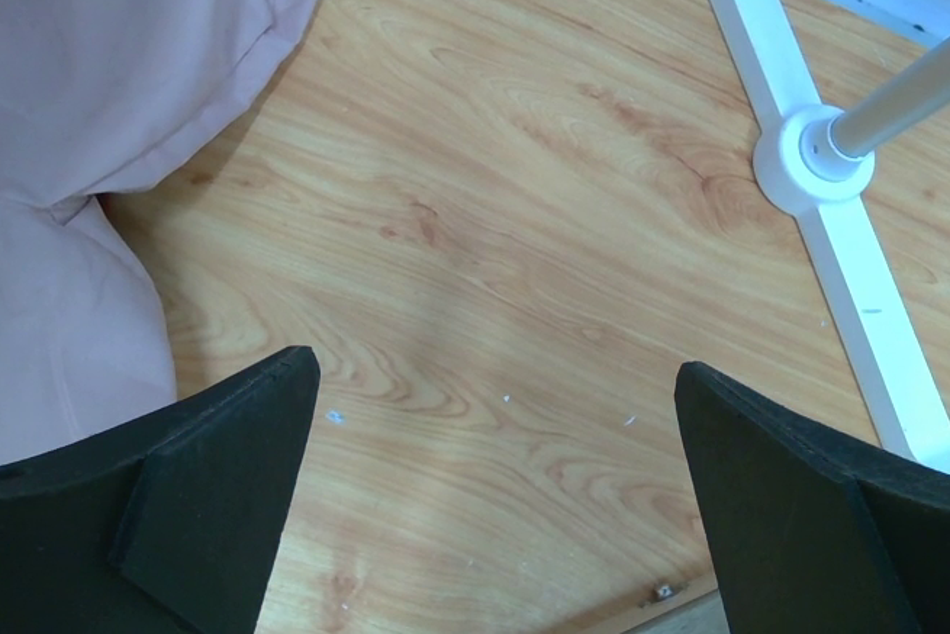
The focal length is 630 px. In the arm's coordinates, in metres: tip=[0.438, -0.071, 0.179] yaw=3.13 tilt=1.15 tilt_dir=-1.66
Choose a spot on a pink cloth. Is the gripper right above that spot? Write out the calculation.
Pink cloth: pixel (73, 52)
Spot straight below the gripper: (442, 418)
Offset right in the picture ≈ -0.176 m
Offset up in the picture ≈ 0.152 m
Picture right, in the arm's axes = (cos(yaw), sin(yaw)) = (cos(3.13), sin(3.13)) = (-1.000, 0.012)
Picture up, in the arm's axes = (-sin(yaw), cos(yaw)) = (-0.012, -1.000)
Move = offset right × picture right + offset up × picture up = -0.176 × (-1.000, 0.012) + 0.152 × (-0.012, -1.000) = (0.174, -0.154) m
Goal = tip + move = (0.438, -0.071) + (0.174, -0.154) = (0.612, -0.225) m
Distance to move = √(0.174² + (-0.154)²) = 0.232 m
Lined up (within 0.02 m)? 0.232 ≥ 0.02, so no
